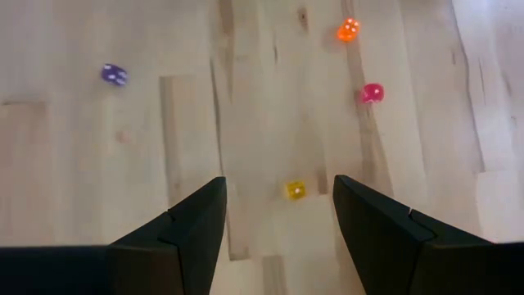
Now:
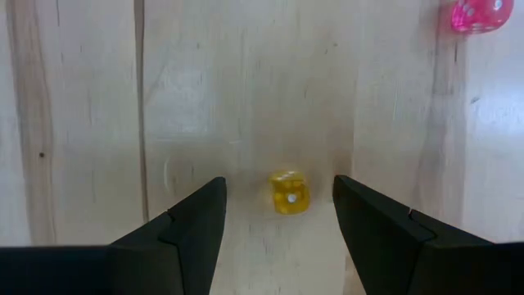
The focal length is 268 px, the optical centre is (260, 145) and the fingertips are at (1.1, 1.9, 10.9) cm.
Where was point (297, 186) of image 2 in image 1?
[299, 184]
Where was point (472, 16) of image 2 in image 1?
[368, 97]
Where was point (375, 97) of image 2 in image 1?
[331, 138]
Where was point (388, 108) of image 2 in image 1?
[339, 142]
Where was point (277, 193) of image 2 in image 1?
[289, 189]
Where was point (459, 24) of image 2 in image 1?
[364, 100]
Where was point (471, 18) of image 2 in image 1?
[367, 97]
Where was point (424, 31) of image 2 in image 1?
[349, 104]
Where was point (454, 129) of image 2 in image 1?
[377, 149]
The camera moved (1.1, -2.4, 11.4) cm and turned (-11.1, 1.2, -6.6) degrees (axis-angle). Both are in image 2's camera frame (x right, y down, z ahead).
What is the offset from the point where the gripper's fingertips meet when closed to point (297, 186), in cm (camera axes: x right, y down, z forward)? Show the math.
Match in image 1: (299, 184)
Lens distortion: small
With the camera's turn undone = (299, 184) rotated by (11.1, -1.2, 6.6) degrees = (291, 136)
Parallax in y = 136 - 186 = -50 px
Pixels from centre = 136 - 145 = -9 px
Depth = (focal length · move down - pixels from centre · move ahead) / parallax = (268 · (-2.4) - (-9) · 11.4) / (-50) = (-643.2 - (-102.6)) / (-50) = -540.6 / (-50) = 10.8 cm
Right of the camera = (x - centre x) · depth / focal length = (297 - 260) · 10.8 / 268 = 1.5 cm
Down from the camera = (y - centre y) · depth / focal length = (186 - 145) · 10.8 / 268 = 1.7 cm
Offset = (right, down, depth) - fingertips = (1.5, 1.7, 10.8) - (1.1, 1.9, 10.9) = (0.4, -0.2, -0.1) cm
Between the fingers? yes
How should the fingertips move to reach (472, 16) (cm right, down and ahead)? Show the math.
Match in image 1: (368, 97)
Lens distortion: small
With the camera's turn undone = (368, 97) rotated by (11.1, -1.2, 6.6) degrees = (375, 55)
Parallax in x = 375 - 472 = -97 px
Pixels from centre = 375 - 260 = 115 px
Depth = (focal length · move right - pixels from centre · move ahead) / parallax = (268 · 1.1 - 115 · 11.4) / (-97) = (294.8 - 1311) / (-97) = -1016.2 / (-97) = 10.5 cm
Right of the camera = (x - centre x) · depth / focal length = (472 - 260) · 10.5 / 268 = 8.3 cm
Down from the camera = (y - centre y) · depth / focal length = (16 - 145) · 10.5 / 268 = -5.1 cm
Offset = (right, down, depth) - fingertips = (8.3, -5.1, 10.5) - (1.1, 1.9, 10.9) = (7.2, -7.0, -0.4) cm
Between the fingers? no
